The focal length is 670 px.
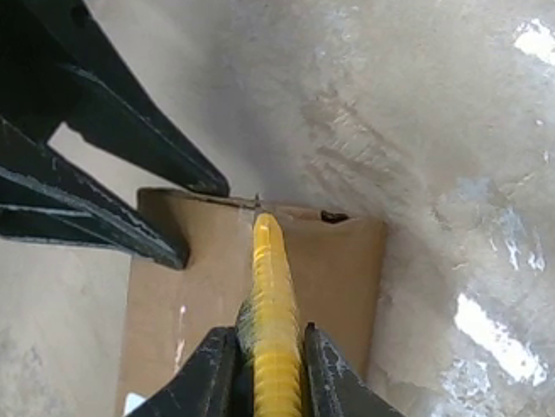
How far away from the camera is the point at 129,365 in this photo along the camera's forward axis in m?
0.260

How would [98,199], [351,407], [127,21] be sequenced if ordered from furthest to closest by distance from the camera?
[127,21] > [98,199] > [351,407]

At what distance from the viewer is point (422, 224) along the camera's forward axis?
25.7cm

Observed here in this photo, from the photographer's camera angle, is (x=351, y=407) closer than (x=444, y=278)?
Yes

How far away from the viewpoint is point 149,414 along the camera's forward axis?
0.092 metres

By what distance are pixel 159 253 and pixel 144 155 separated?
4.2cm

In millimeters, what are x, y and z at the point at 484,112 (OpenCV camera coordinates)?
(75, -34, 244)

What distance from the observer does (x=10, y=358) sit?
479mm

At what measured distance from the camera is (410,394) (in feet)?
0.837

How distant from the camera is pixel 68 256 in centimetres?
43.2

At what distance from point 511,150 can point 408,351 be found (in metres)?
0.085

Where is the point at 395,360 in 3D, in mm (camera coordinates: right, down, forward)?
(47, 60, 261)

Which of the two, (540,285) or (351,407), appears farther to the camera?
(540,285)

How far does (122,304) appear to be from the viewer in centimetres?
38.8

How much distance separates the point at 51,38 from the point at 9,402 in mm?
348

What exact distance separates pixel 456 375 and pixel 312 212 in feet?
0.267

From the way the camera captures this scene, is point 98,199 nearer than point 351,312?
Yes

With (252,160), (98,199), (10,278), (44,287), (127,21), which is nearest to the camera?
(98,199)

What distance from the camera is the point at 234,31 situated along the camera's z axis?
338mm

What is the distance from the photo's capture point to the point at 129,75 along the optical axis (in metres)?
0.234

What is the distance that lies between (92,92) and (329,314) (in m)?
0.115

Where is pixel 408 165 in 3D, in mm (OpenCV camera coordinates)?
(51, -17, 264)

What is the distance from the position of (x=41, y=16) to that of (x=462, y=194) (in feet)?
0.514
